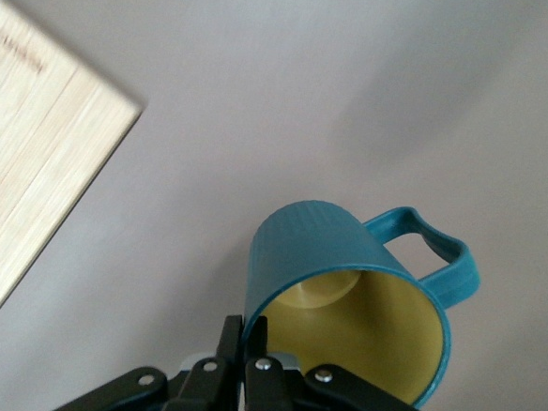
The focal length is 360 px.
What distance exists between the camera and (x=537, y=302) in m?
0.443

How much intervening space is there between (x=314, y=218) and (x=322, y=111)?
8.12 inches

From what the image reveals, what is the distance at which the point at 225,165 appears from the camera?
37.2cm

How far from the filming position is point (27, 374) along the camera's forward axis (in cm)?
43.5

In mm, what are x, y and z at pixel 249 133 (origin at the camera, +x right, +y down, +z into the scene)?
(-25, -72, 363)

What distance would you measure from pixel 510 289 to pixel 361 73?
31.4cm

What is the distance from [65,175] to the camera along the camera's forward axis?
35.0cm

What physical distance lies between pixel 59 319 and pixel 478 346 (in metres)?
0.509

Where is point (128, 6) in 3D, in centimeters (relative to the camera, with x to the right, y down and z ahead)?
(-13.2, -18.0, 32.1)

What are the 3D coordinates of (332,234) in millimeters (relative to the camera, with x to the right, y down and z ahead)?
(26, 13, 161)

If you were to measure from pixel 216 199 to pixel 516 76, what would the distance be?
0.326 m

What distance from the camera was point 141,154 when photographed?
0.363 metres

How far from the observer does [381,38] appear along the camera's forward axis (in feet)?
1.117

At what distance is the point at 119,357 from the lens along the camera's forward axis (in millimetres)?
435

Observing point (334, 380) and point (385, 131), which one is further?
point (385, 131)

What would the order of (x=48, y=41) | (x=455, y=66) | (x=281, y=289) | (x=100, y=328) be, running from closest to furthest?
(x=281, y=289) → (x=48, y=41) → (x=455, y=66) → (x=100, y=328)

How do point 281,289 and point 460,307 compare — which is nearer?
point 281,289

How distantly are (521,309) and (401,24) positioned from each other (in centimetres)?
36.4

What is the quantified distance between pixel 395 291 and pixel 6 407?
517 mm

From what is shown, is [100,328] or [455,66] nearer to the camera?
[455,66]

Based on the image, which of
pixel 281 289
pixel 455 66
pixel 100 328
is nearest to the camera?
pixel 281 289

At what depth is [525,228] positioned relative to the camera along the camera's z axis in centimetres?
41.0

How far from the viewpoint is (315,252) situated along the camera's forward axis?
143mm
